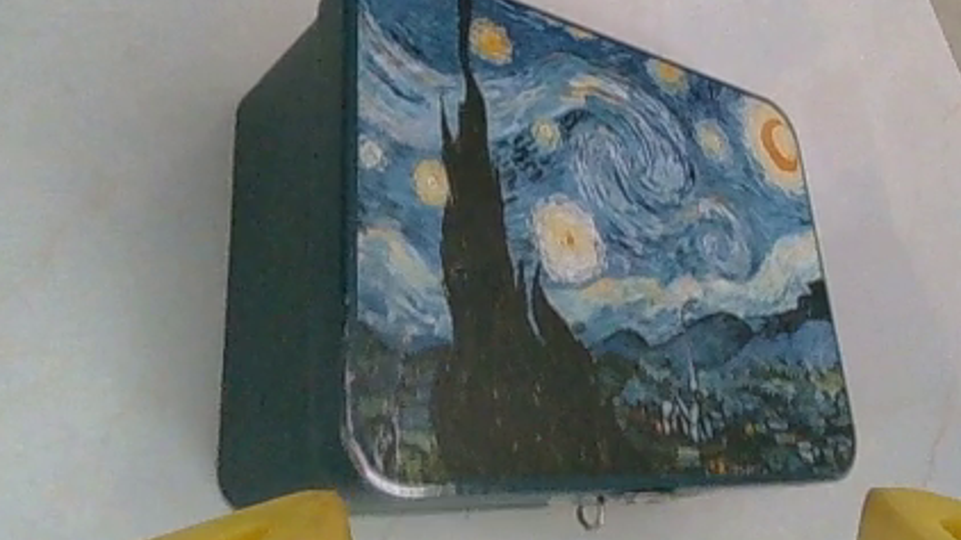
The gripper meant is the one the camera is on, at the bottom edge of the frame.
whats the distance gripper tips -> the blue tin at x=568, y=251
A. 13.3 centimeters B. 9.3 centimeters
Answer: A
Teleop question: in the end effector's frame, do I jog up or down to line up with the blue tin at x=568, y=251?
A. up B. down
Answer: B
